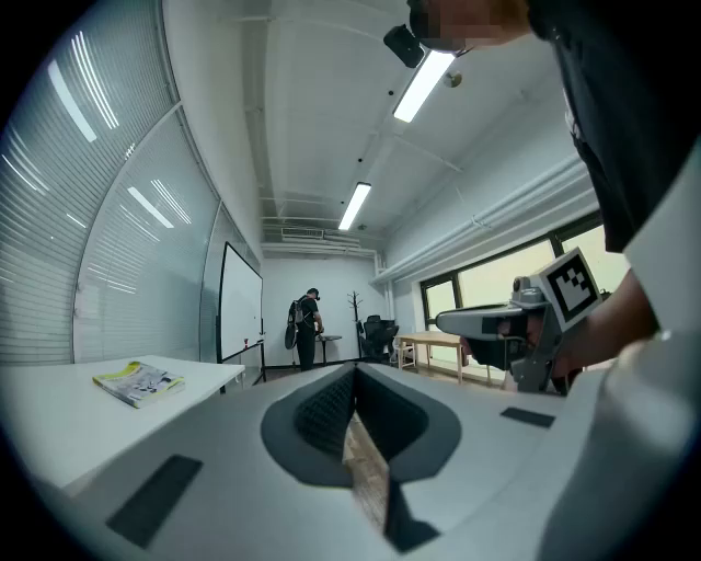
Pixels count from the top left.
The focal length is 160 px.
i need the depth for the spot at (349, 315) -> 370 centimeters.
How far back from the lens is the spot at (402, 183)? -> 248 centimeters.
The spot at (239, 214) or the spot at (365, 172), farther from camera? -> The spot at (365, 172).
As seen in the photo, which lies farther from the camera: the spot at (395, 197) or the spot at (234, 215)? -> The spot at (395, 197).
Find the real distance, not the image one, between the spot at (234, 215) and the spot at (365, 172). -> 193 centimeters.
Tell me how far it is between the spot at (402, 183) and the spot at (349, 315). -> 286 centimeters.
What depth would a depth sensor at the camera report for the spot at (287, 345)? -> 265 centimeters.
